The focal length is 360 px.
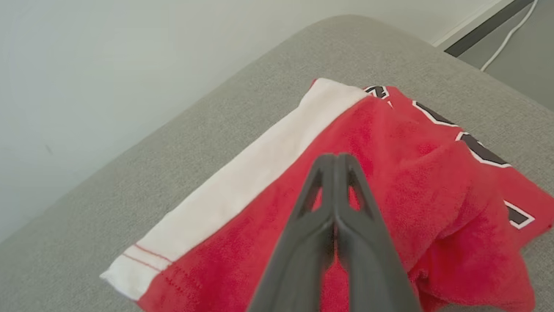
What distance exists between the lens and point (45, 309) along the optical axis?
0.927 ft

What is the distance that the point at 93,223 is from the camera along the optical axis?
325mm

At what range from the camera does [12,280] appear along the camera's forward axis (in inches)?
12.46

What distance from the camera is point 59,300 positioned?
0.931 feet

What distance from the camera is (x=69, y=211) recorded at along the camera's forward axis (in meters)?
0.350

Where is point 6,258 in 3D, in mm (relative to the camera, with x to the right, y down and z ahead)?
(-218, 83, 339)

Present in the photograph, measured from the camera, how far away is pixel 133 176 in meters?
0.350

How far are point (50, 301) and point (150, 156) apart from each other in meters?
0.132

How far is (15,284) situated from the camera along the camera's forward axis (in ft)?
1.022

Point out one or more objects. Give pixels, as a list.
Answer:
- garment [408,186]

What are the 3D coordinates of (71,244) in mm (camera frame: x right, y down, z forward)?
(-158, 68, 318)

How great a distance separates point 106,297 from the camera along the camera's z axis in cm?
26.9
